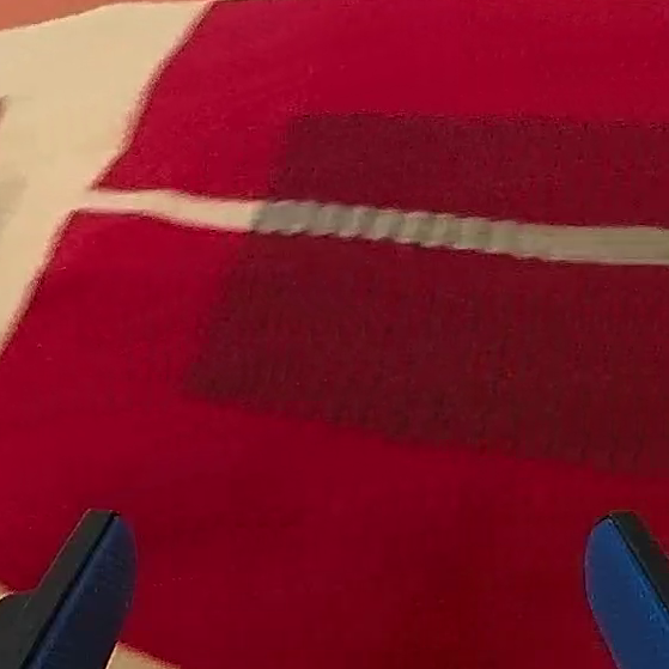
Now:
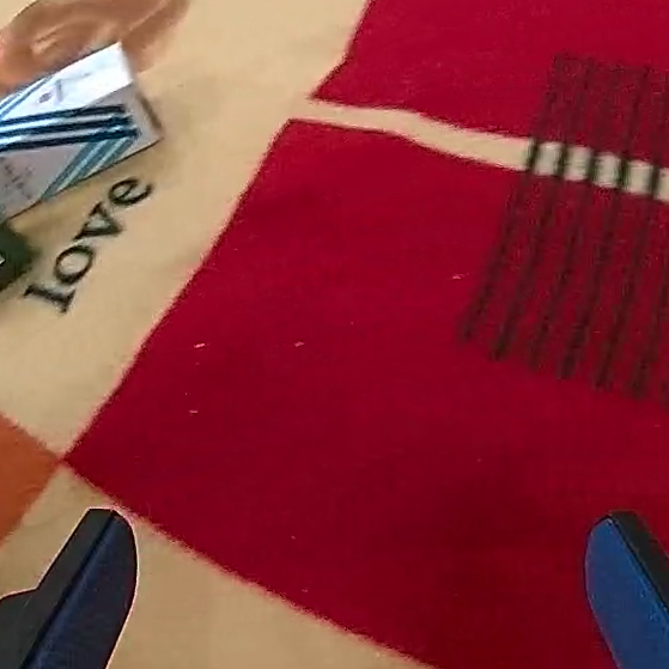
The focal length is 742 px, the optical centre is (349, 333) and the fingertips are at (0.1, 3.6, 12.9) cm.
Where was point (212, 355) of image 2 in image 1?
[8, 423]
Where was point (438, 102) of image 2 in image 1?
[192, 177]
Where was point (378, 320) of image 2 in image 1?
[129, 380]
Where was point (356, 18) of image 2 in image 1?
[133, 107]
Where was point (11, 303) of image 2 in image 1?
out of view
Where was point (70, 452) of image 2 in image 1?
out of view
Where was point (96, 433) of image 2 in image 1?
out of view
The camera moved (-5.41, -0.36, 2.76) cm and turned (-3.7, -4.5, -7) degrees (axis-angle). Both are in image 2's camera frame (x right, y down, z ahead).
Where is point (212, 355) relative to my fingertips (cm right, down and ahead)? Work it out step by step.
Same point in image 1: (8, 423)
Lens distortion: too large to triangulate
Estimated depth ≈ 19.0 cm
Right of the camera = (x − centre x) × depth ÷ focal length = (212 − 349) × 19.0 ÷ 742 = -3.5 cm
Down from the camera = (y − centre y) × depth ÷ focal length = (355 − 333) × 19.0 ÷ 742 = 0.6 cm
Offset = (right, down, depth) − fingertips = (-3.5, 0.6, 19.0) − (0.1, 3.6, 12.9) = (-3.6, -3.0, 6.1) cm
Between the fingers? no
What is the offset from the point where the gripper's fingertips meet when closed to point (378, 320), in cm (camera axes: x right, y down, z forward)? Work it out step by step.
Same point in image 1: (129, 380)
Lens distortion: small
Without the rotation = (129, 380) rotated by (3.7, 4.5, 7) degrees = (190, 309)
Parallax in x = 190 − 378 = -188 px
Pixels from centre = 190 − 349 = -159 px
Depth = (focal length × move right − pixels from centre × move ahead) ÷ parallax = (742 × (-5.41) − (-159) × 2.76) ÷ (-188) = (-4014.22 − (-438.84)) ÷ (-188) = -3575.38 ÷ (-188) = 19.0 cm
Right of the camera = (x − centre x) × depth ÷ focal length = (378 − 349) × 19.0 ÷ 742 = 0.7 cm
Down from the camera = (y − centre y) × depth ÷ focal length = (320 − 333) × 19.0 ÷ 742 = -0.3 cm
Offset = (right, down, depth) − fingertips = (0.7, -0.3, 19.0) − (0.1, 3.6, 12.9) = (0.6, -3.9, 6.1) cm
Between the fingers? no
